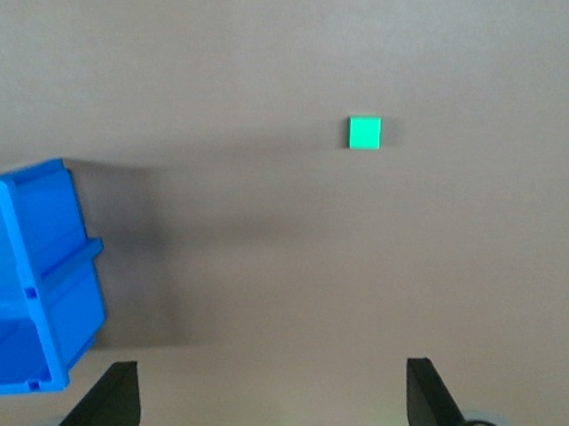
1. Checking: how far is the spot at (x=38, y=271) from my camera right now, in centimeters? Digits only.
50.1
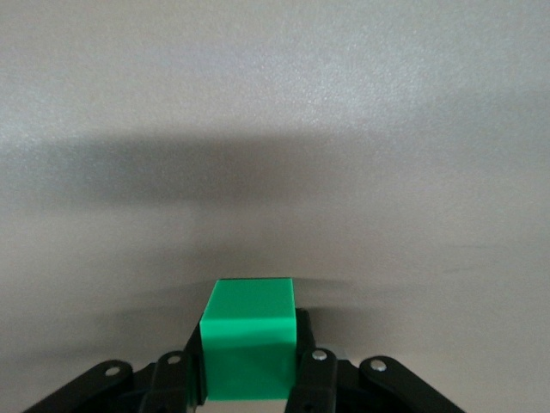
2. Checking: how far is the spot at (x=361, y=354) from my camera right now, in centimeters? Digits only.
16.1
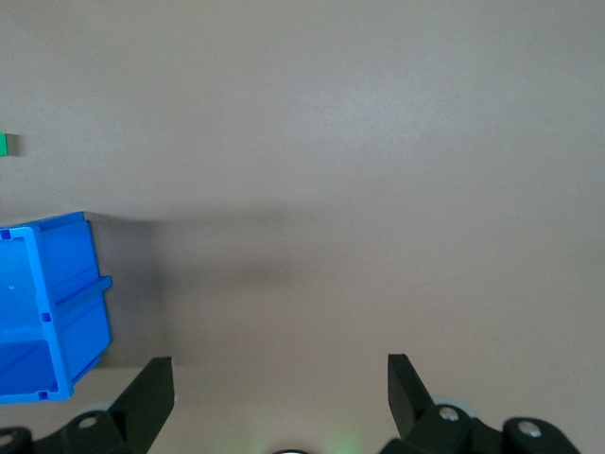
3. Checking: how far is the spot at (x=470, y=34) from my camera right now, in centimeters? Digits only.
53.4
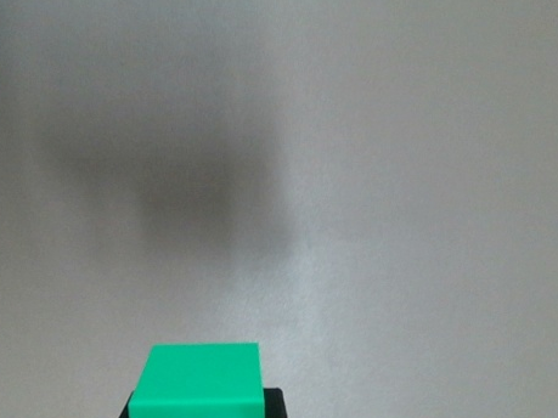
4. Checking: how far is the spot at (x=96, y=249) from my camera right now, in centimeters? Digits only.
27.8
